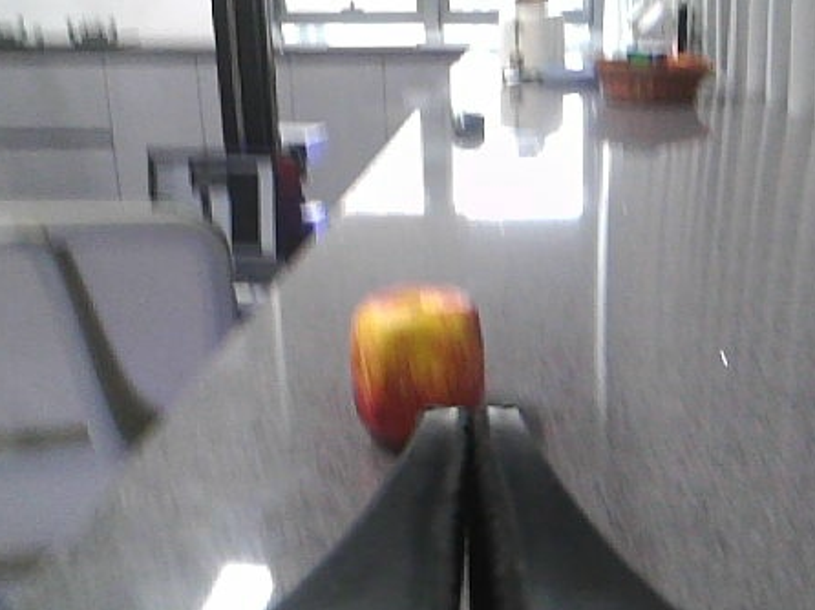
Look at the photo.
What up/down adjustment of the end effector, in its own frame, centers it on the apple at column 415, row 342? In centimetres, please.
down 12.4 centimetres
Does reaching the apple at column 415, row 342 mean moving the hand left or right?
left
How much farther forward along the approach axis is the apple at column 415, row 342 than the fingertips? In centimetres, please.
27.4 centimetres
